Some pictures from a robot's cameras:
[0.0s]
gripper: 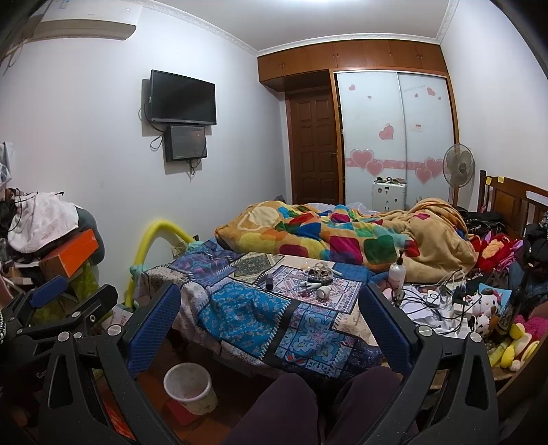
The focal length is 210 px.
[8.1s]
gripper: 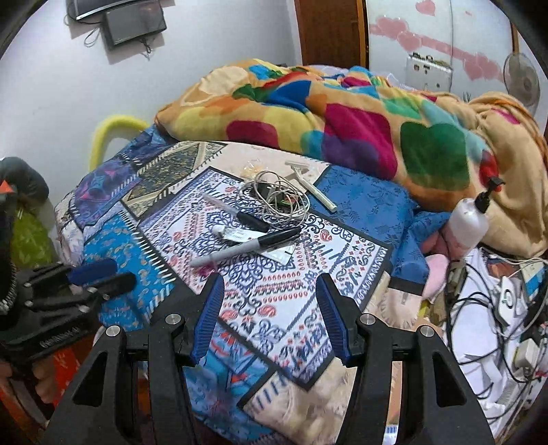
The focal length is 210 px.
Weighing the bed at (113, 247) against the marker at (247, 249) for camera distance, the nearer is the marker.
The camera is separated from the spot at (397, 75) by 1.19 meters.
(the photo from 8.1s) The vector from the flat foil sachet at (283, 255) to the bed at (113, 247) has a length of 0.28 meters.
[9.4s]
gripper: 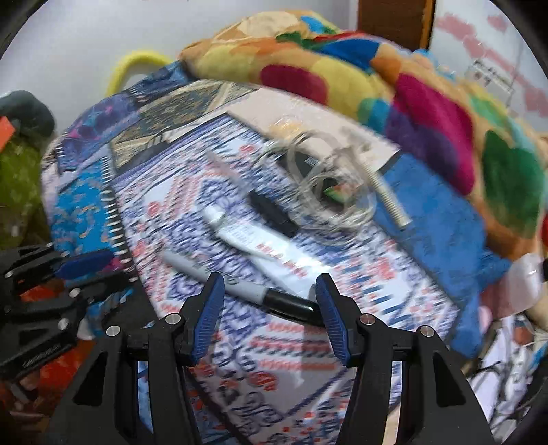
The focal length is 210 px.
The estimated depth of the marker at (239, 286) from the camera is 0.13 meters.
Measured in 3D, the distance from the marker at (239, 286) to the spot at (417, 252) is 0.13 meters.
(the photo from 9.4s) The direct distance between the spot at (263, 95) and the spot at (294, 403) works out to 0.34 meters.
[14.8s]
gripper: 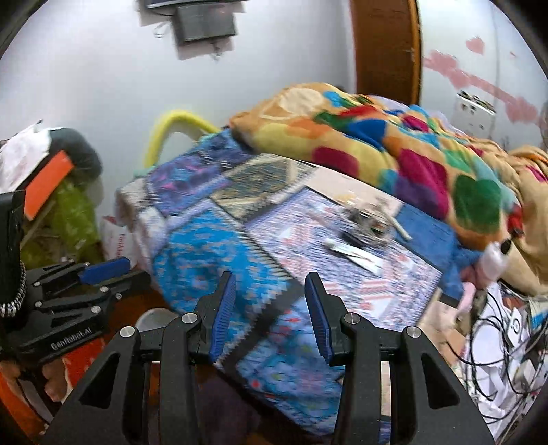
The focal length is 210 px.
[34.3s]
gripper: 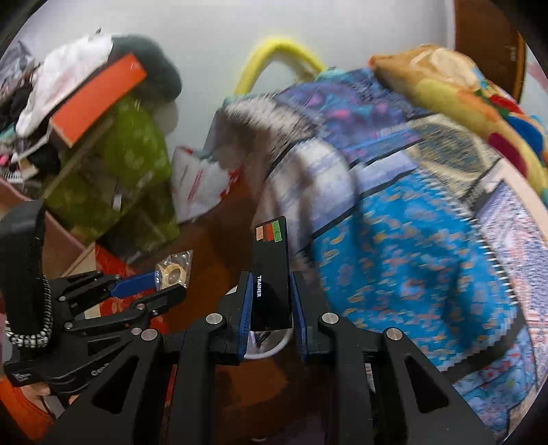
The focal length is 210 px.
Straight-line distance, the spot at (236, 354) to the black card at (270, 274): 0.06 meters.
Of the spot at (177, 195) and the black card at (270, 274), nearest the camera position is the black card at (270, 274).
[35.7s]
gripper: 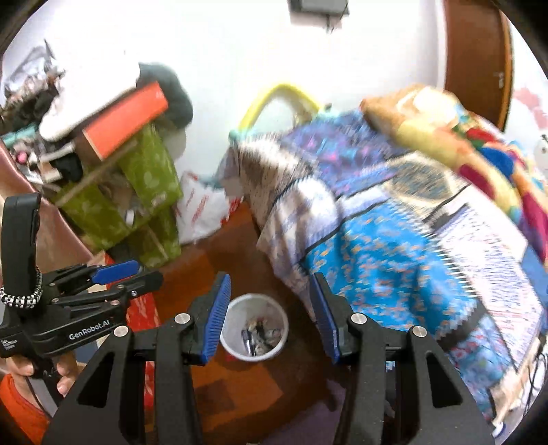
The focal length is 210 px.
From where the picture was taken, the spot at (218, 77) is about 0.83 meters away.
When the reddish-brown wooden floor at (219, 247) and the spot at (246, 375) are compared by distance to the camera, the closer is the spot at (246, 375).
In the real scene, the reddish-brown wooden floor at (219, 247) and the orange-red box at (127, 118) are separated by 0.67 meters, point to point.
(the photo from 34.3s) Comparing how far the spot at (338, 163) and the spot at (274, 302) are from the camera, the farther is the spot at (338, 163).
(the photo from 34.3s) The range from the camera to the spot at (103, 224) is 0.54 meters.
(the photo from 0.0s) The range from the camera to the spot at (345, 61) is 1.85 meters.
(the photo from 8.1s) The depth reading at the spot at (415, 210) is 0.29 meters.
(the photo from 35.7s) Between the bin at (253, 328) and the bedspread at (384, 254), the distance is 0.51 meters.
